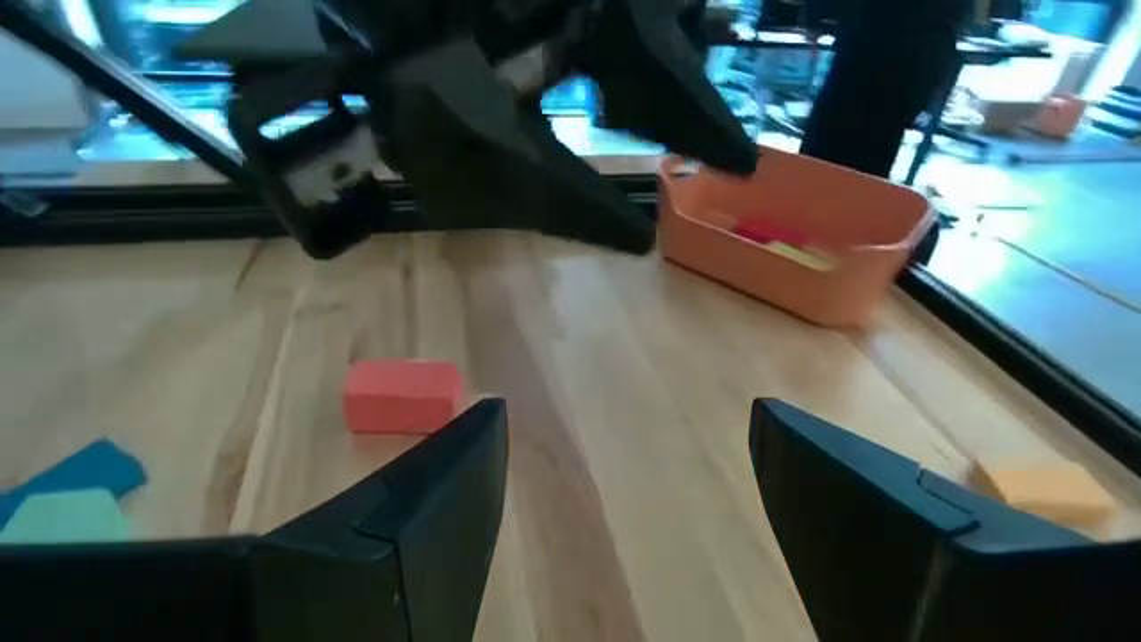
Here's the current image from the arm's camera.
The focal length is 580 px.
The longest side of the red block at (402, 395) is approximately 2.5 inches.
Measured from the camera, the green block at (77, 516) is 9.2 inches away.
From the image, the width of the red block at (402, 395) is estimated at 1.5 inches.
